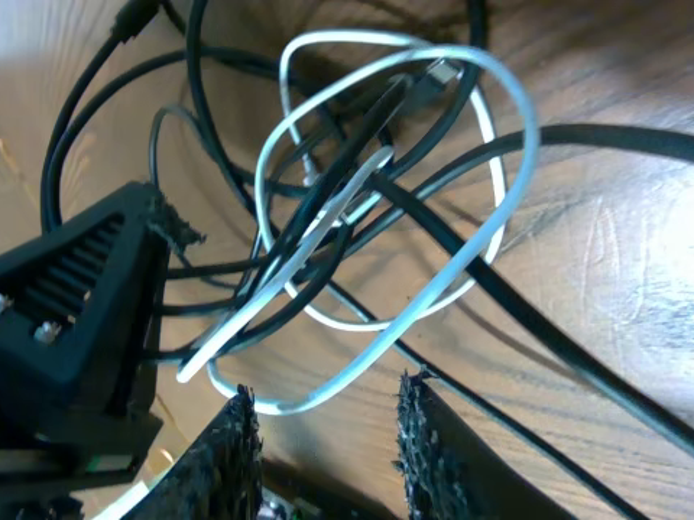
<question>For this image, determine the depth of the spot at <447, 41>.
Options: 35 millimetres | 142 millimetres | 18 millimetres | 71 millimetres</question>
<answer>142 millimetres</answer>
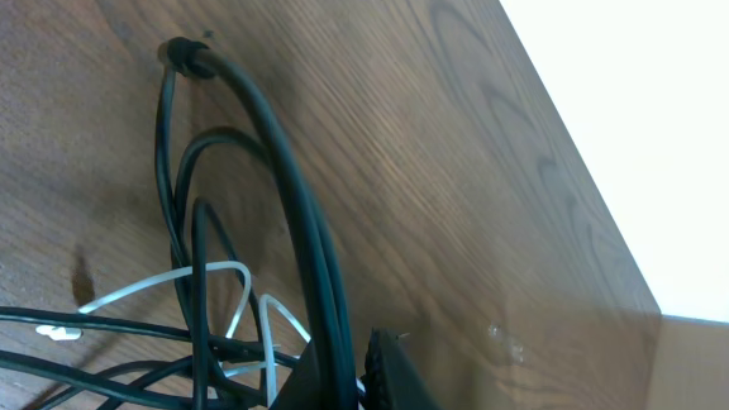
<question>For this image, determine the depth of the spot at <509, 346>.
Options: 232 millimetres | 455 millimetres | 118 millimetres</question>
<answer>455 millimetres</answer>
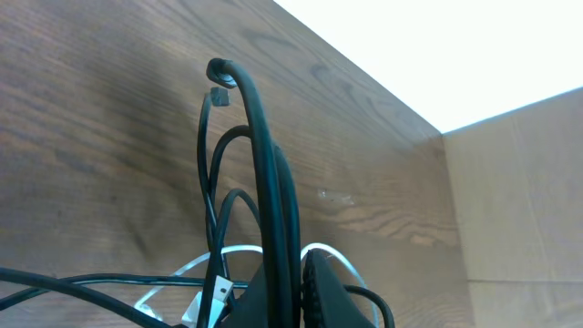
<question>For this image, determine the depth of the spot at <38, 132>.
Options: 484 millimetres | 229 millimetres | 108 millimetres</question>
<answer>229 millimetres</answer>
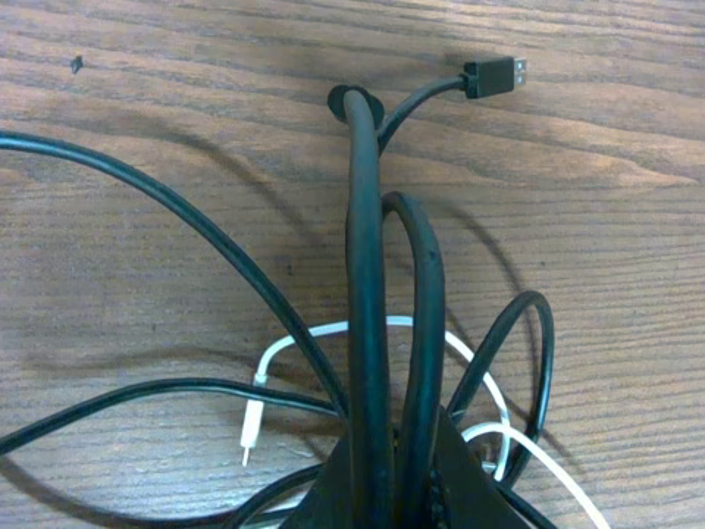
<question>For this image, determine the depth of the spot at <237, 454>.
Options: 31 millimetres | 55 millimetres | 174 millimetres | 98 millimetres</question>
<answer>174 millimetres</answer>
